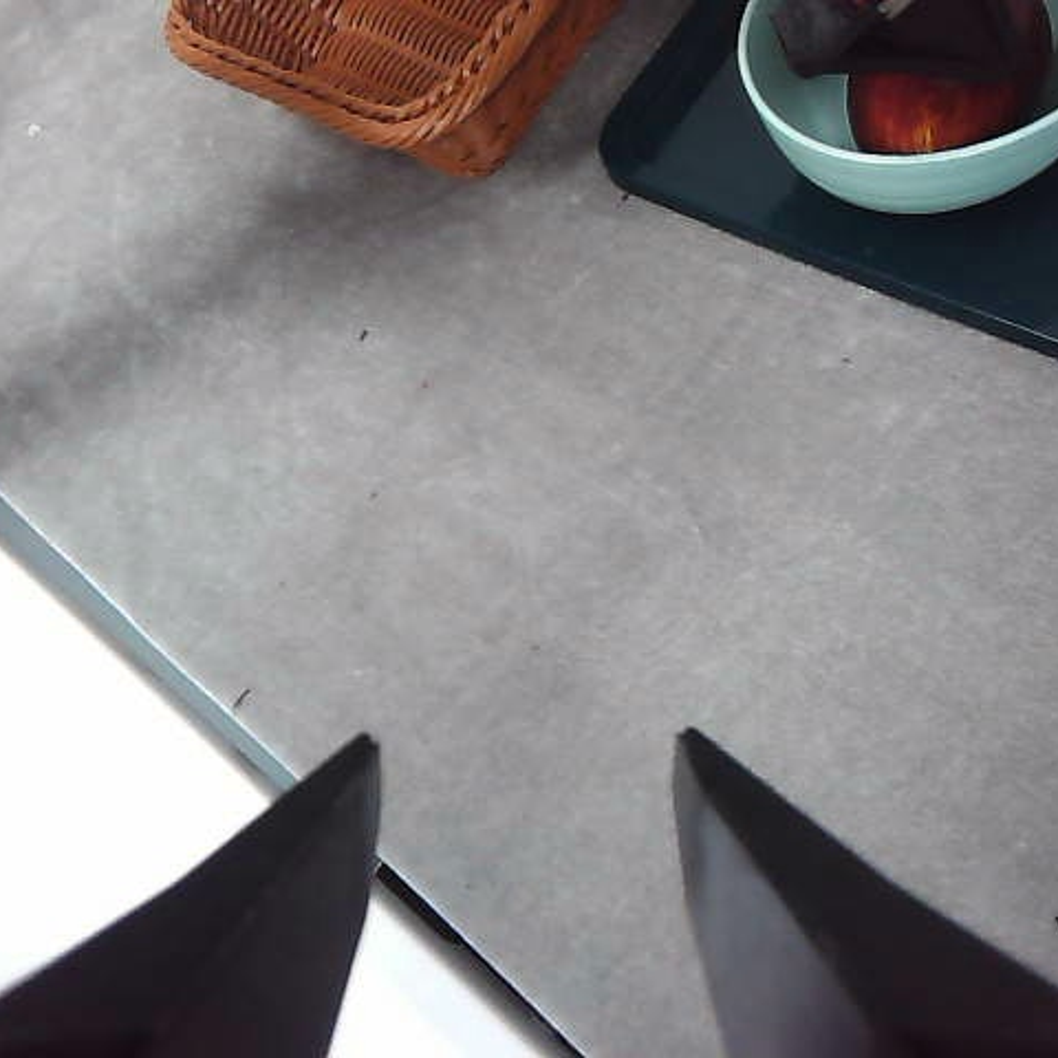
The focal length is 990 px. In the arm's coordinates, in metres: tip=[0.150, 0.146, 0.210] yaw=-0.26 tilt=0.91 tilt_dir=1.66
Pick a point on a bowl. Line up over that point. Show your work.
Bowl: pixel (902, 177)
Where the gripper would land: (789, 917)
Gap right in the image ≈ 0.065 m
Gap up in the image ≈ 0.200 m
Image right, in the arm's axes = (cos(yaw), sin(yaw)) = (cos(-0.26), sin(-0.26)) = (0.966, -0.257)
Image up, in the arm's axes = (-sin(yaw), cos(yaw)) = (0.257, 0.966)
Move = gap right × image right + gap up × image up = 0.065 × (0.966, -0.257) + 0.200 × (0.257, 0.966) = (0.114, 0.176) m
Goal = tip + move = (0.150, 0.146) + (0.114, 0.176) = (0.264, 0.322) m
Length of the move = √(0.114² + 0.176²) = 0.210 m
Lined up already (within 0.02 m)? 0.210 ≥ 0.02, so no
